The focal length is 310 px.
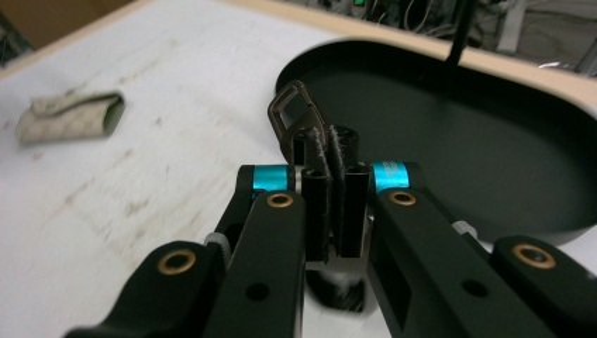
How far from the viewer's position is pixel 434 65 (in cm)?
31.5

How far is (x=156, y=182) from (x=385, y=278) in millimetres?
268

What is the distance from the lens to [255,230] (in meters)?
0.065

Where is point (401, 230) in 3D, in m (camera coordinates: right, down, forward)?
(0.022, 0.013, 0.064)

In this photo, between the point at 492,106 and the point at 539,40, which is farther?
the point at 539,40

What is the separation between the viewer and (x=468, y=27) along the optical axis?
256 mm

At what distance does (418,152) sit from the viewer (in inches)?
10.91

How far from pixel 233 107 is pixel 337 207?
28.3cm

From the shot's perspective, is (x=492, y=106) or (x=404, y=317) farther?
(x=492, y=106)

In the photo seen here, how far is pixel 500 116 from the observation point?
291 mm

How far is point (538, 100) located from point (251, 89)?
28.8cm

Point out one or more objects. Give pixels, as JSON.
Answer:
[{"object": "metal clip", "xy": [293, 111]}]

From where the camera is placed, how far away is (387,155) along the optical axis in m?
0.280

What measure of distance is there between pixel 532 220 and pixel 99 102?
0.438 metres

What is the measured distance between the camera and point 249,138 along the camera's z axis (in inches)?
12.35

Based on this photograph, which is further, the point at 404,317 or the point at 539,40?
the point at 539,40

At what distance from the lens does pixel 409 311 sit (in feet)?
0.205

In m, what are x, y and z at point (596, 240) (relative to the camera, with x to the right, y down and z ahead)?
(0.208, 0.050, 0.213)
